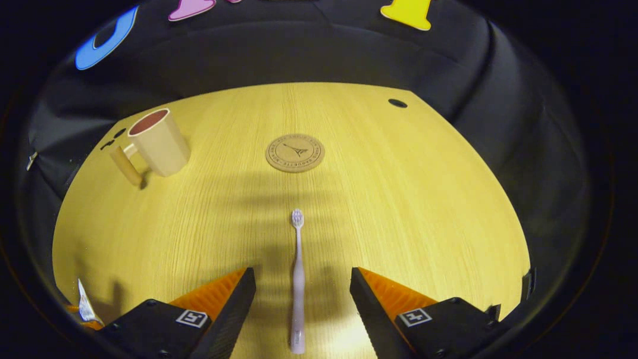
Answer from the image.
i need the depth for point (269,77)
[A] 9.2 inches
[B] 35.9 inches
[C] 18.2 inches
[C]
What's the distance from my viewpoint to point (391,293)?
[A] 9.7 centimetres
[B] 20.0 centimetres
[A]
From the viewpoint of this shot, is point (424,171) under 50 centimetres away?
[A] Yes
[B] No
[A]
